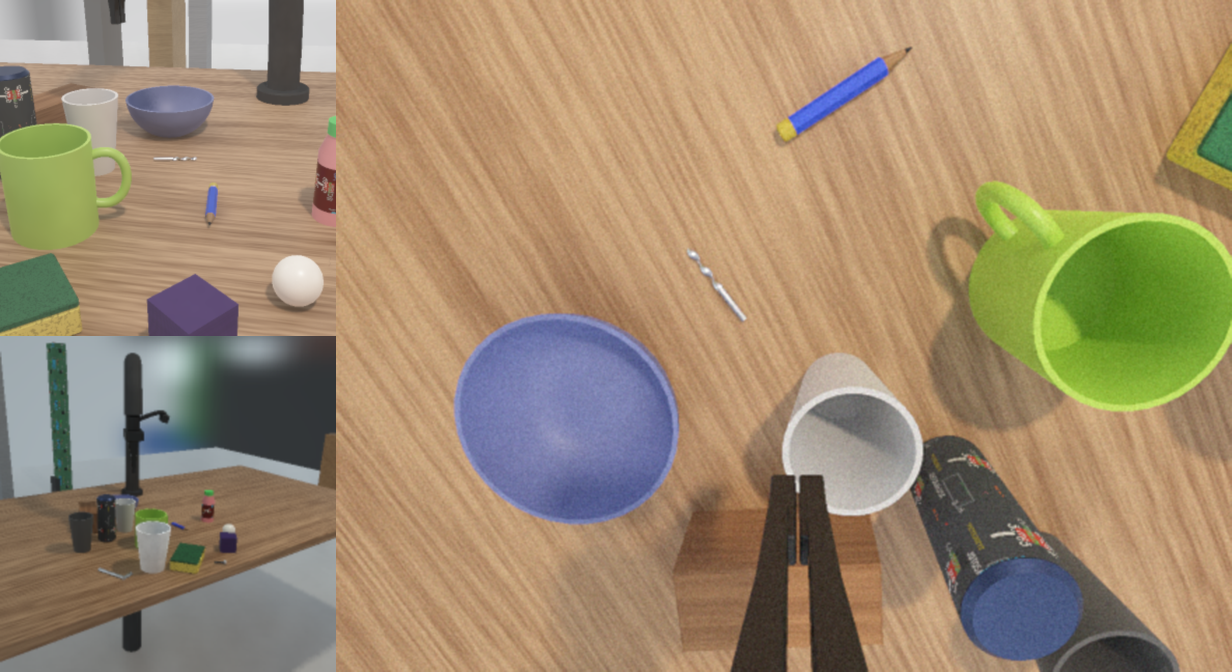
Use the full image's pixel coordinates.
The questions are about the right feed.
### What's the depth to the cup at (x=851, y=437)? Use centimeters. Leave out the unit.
33.0

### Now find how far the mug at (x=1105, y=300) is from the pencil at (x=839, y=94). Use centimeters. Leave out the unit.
20.2

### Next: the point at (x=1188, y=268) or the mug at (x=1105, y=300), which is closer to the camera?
point at (x=1188, y=268)

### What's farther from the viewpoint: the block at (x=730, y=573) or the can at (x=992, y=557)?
block

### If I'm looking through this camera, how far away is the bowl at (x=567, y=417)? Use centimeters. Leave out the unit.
35.8

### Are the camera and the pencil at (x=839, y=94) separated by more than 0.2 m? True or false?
true

